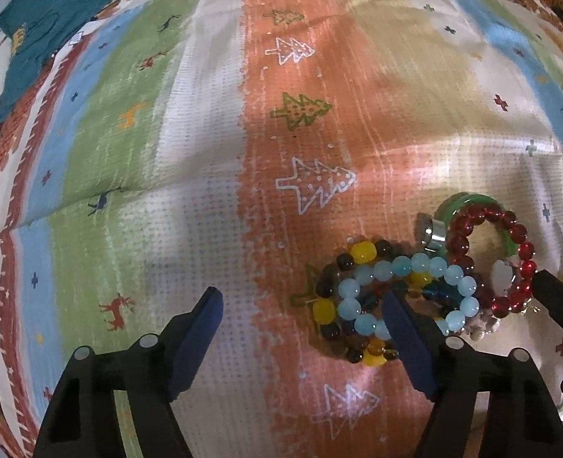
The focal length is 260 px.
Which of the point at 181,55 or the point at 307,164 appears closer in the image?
the point at 307,164

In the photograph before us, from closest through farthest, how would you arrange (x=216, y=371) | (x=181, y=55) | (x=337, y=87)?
(x=216, y=371) → (x=337, y=87) → (x=181, y=55)

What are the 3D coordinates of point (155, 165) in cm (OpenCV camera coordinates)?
(-8.8, -4.3, 15.9)

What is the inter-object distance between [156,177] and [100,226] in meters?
0.05

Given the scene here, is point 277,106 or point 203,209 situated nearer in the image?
point 203,209

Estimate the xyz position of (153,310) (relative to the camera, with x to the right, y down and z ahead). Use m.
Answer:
(-0.078, 0.049, 0.135)

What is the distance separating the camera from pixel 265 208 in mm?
139

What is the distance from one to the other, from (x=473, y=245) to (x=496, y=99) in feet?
0.49

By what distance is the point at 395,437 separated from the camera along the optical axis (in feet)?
0.35

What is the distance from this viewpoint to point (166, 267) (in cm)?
14.0

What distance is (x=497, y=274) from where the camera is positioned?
0.12 m

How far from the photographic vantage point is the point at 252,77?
0.18 meters

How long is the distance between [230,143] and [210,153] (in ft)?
0.05

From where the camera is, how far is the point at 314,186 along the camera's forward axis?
13.6cm

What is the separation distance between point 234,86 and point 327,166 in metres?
0.10

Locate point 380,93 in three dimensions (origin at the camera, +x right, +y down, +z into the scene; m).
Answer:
(0.071, -0.101, 0.160)

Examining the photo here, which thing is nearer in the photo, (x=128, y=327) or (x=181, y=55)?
(x=128, y=327)

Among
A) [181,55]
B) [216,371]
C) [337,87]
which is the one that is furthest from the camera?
[181,55]

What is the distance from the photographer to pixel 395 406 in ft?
0.37

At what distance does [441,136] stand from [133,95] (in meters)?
0.26

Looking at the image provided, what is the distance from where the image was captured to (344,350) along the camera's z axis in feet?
0.41

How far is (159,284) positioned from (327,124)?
5.78 inches

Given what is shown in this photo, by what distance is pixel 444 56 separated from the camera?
0.17m
